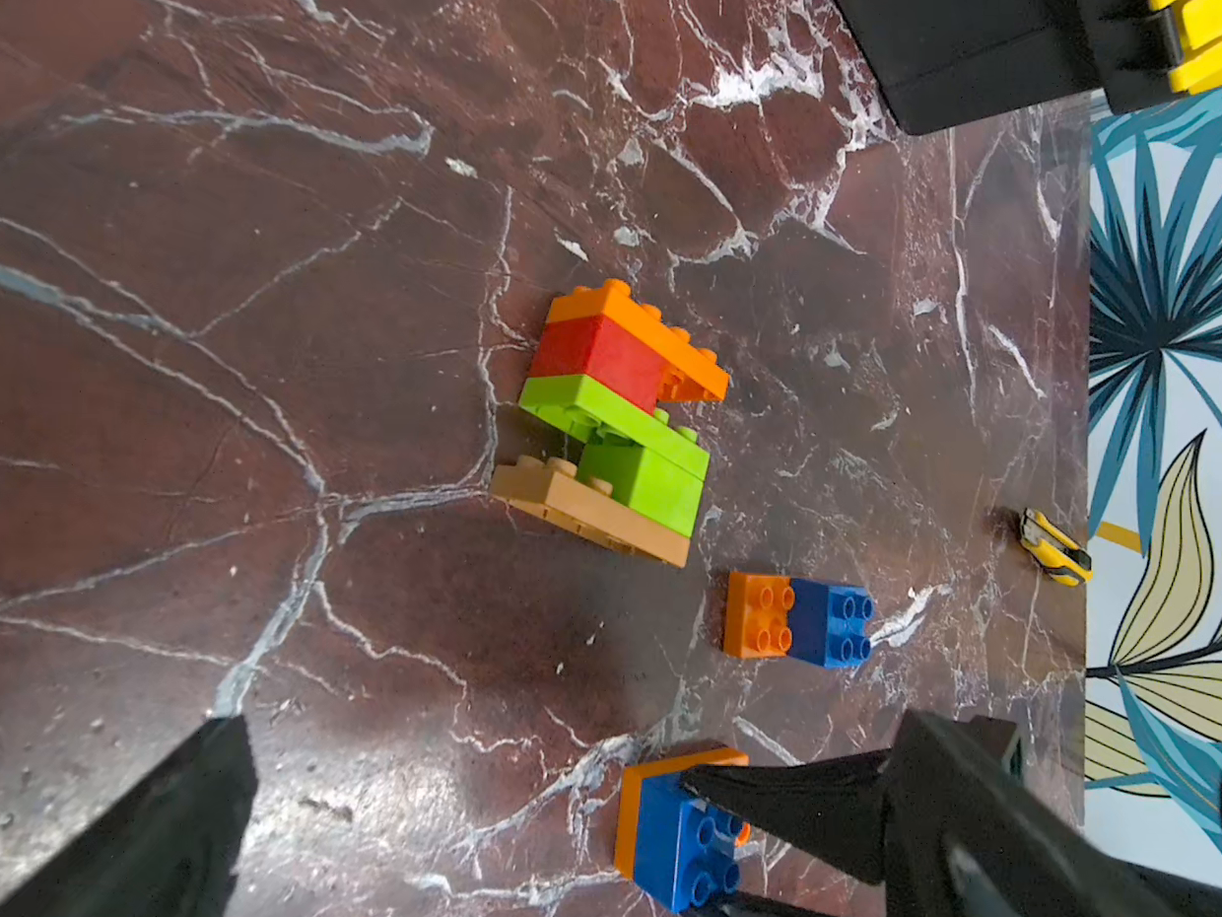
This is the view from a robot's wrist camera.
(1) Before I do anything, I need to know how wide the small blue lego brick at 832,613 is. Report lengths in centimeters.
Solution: About 3.5 centimeters
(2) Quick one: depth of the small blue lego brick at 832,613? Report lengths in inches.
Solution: About 11.2 inches
